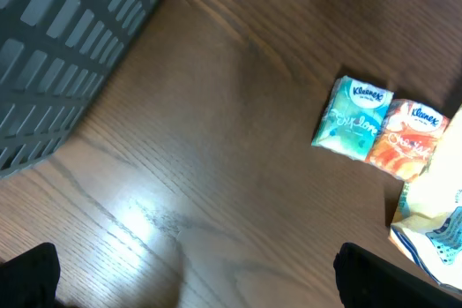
Say how the jaws should travel, in their own frame, to arrive at the grey basket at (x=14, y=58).
a) 9.6cm left, then 5.4cm up, then 9.0cm forward b) 9.6cm right, then 5.4cm up, then 9.0cm forward c) 9.6cm left, then 5.4cm down, then 9.0cm forward d) 9.6cm right, then 5.4cm down, then 9.0cm forward
-> a
